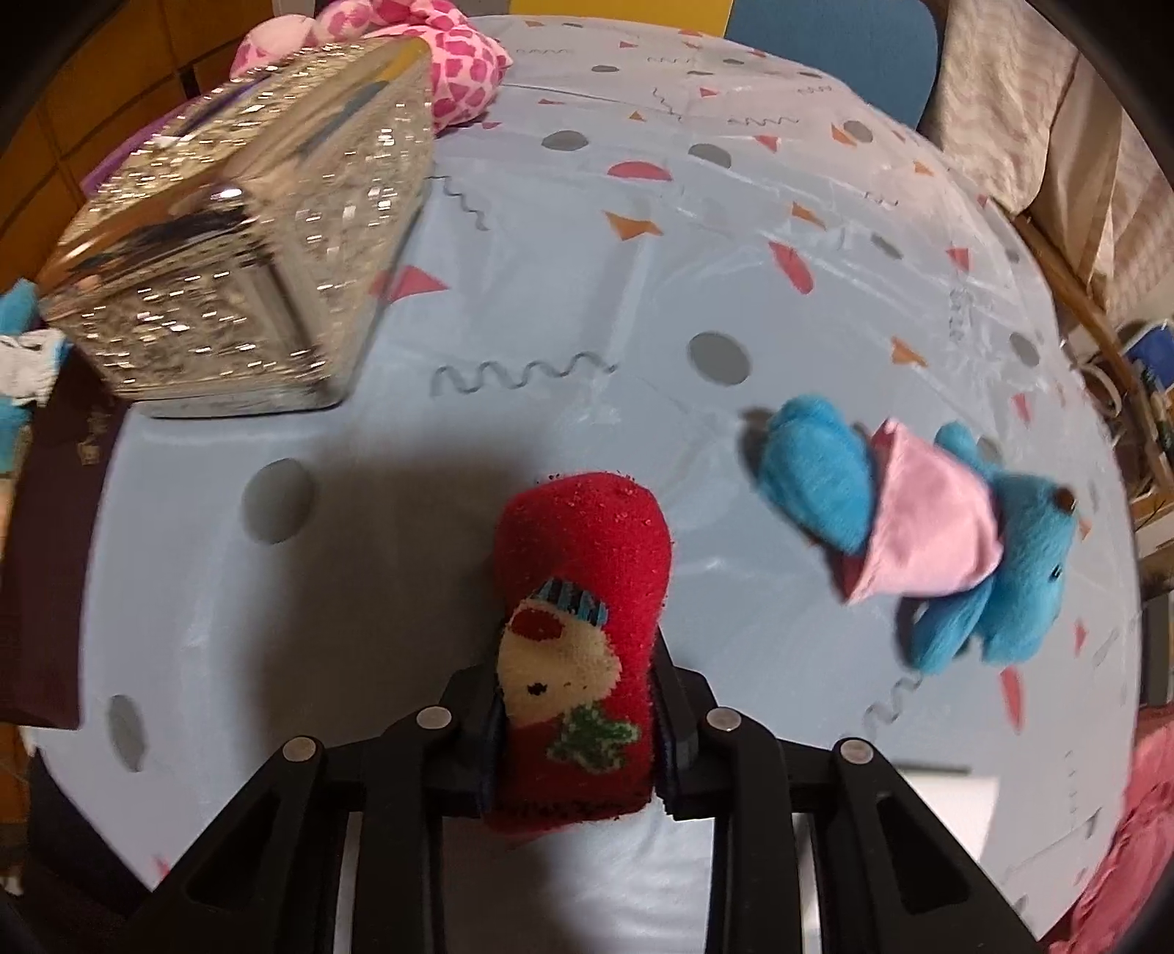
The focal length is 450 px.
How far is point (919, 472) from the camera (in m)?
0.123
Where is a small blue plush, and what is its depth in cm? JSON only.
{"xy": [821, 472], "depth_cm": 12.9}
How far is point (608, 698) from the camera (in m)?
0.077
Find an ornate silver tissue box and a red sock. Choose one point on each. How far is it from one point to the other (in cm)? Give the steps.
Ornate silver tissue box: pixel (221, 286), depth ≈ 7.7 cm
Red sock: pixel (580, 548), depth ≈ 9.7 cm
Offset in the image plane ≈ 11.3 cm
Depth offset = 9.7 - 7.7 = 2.0 cm
Total distance = sqrt(offset in the image plane^2 + depth offset^2) = sqrt(11.3^2 + 2.0^2) = 11.5 cm
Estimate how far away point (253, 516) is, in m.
0.127
